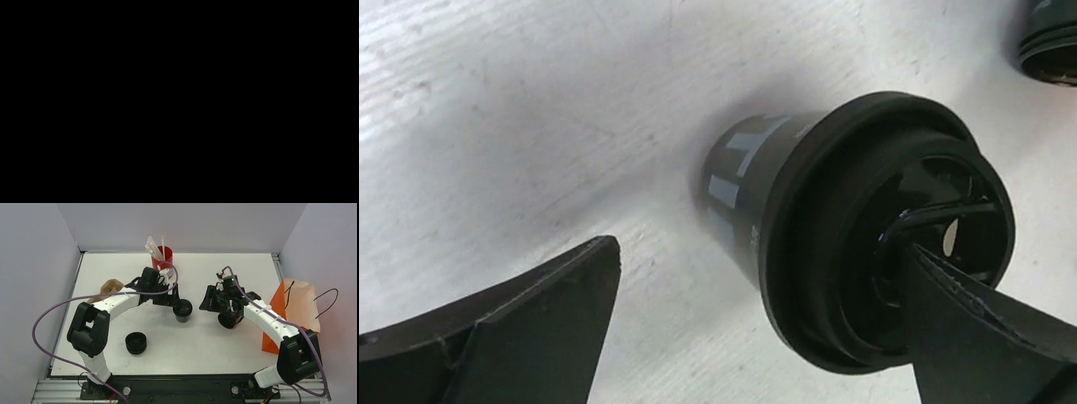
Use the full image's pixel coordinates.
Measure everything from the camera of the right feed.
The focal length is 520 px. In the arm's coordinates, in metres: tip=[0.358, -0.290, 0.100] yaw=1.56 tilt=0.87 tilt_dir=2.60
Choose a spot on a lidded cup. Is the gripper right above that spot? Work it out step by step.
Lidded cup: pixel (752, 168)
Going straight down, the gripper lands at: (756, 252)
Offset right in the picture: about 0.012 m
Offset up in the picture: about 0.022 m
Picture right, in the arm's axes = (cos(yaw), sin(yaw)) = (cos(1.56), sin(1.56)) = (0.011, 1.000)
Picture up, in the arm's axes = (-sin(yaw), cos(yaw)) = (-1.000, 0.011)
Move = offset right * picture right + offset up * picture up = 0.012 * (0.011, 1.000) + 0.022 * (-1.000, 0.011) = (-0.022, 0.012) m
New position = tip + move = (0.358, -0.290) + (-0.022, 0.012) = (0.336, -0.278) m
Distance to move = sqrt((-0.022)^2 + 0.012^2) = 0.025 m
Lined up (within 0.02 m)? 0.025 >= 0.02, so no
